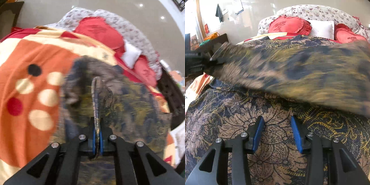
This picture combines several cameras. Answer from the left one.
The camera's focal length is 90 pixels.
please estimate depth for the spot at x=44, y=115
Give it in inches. 4.9 inches
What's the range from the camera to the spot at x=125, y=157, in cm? 4.9 centimeters
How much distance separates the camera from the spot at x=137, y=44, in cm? 70.2 centimeters
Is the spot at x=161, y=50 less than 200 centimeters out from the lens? yes
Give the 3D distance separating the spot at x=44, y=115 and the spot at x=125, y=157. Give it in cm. 12.8 centimeters
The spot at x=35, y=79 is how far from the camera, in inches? 5.4 inches
